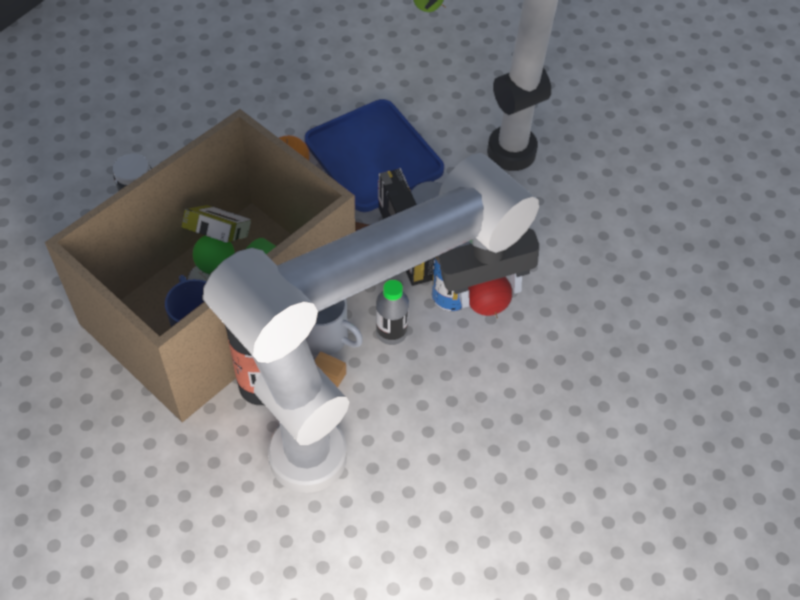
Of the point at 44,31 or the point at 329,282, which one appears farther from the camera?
the point at 44,31

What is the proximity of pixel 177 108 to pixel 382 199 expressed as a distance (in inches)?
18.54

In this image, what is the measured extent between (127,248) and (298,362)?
1.712ft

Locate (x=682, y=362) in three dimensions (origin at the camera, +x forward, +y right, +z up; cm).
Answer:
(169.9, 45.8, -10.1)

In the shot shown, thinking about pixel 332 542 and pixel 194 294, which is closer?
pixel 332 542

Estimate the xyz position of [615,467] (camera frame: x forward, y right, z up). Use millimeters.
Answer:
(1592, 327, -254)

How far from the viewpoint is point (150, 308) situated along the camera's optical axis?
1.731m

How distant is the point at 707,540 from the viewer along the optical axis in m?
1.530

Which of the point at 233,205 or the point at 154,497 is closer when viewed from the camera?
the point at 154,497

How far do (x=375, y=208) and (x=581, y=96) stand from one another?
1.606 ft

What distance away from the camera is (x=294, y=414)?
1.382m

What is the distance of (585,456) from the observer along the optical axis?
1601 mm

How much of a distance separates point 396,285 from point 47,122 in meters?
0.802

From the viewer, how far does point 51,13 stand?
6.992 feet

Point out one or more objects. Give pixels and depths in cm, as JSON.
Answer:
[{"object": "box", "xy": [216, 223], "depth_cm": 165.1}, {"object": "bottle", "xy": [392, 313], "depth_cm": 163.1}]

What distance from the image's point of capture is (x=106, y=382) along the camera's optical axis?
165.4 cm

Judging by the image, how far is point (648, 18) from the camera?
216.5cm

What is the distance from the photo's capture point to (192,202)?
5.664 ft
